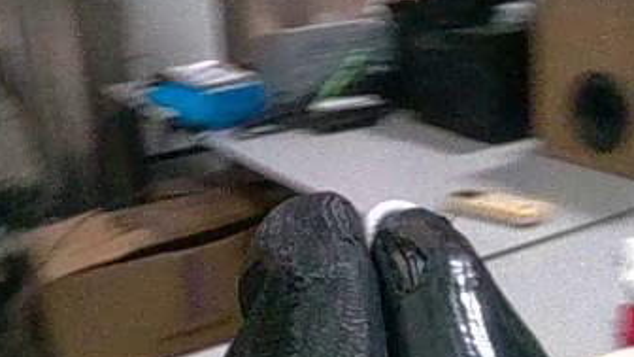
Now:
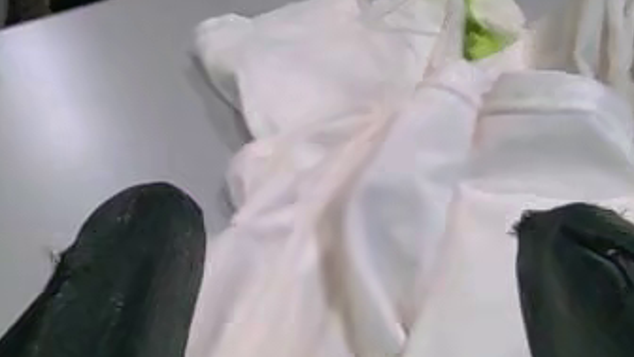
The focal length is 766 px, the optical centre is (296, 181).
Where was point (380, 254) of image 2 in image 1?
out of view
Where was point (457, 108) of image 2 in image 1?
out of view
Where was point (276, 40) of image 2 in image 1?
out of view
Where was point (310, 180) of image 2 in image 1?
out of view
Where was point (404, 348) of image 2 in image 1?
out of view
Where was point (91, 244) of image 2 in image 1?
on the gripper
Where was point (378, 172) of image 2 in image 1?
out of view
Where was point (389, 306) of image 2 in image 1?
out of view
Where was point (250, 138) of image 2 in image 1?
out of view
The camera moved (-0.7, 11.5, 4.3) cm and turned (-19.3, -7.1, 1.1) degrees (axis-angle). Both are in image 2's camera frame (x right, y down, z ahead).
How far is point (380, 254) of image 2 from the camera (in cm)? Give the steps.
In image 1: out of view, so can't triangulate
Depth by eye: about 24.8 cm
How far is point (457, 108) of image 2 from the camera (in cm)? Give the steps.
In image 1: out of view, so can't triangulate
Depth by eye: about 26.7 cm
